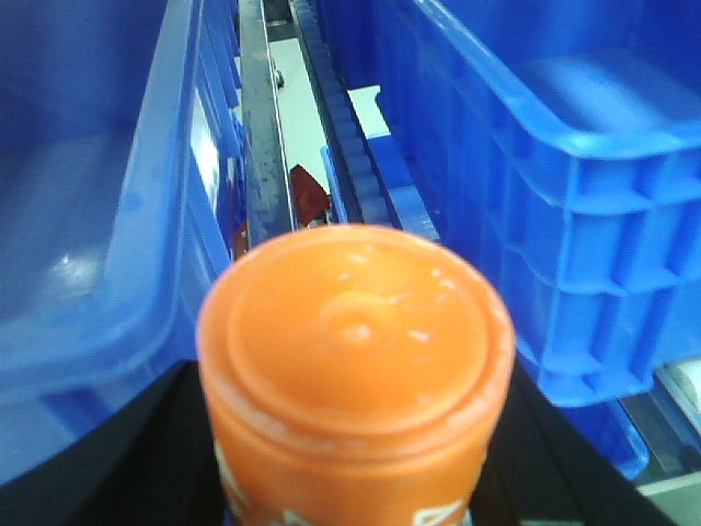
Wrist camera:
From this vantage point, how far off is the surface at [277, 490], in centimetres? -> 7.6
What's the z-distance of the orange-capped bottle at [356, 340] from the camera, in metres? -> 0.080
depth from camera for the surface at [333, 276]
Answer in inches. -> 3.5
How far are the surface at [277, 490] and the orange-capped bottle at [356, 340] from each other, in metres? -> 0.023
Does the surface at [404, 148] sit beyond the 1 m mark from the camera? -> no
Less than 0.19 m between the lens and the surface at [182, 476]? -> yes
